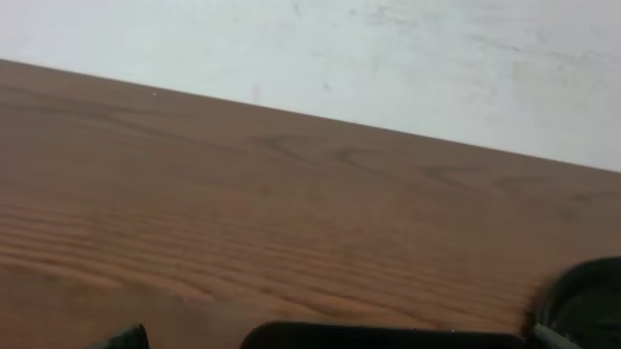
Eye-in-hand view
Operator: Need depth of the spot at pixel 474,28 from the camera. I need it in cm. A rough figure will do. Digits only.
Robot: 55
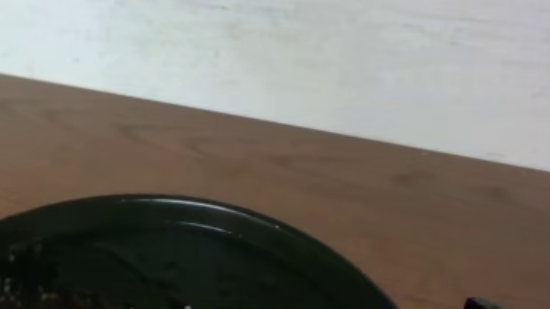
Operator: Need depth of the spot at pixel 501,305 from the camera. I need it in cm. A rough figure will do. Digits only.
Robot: 39
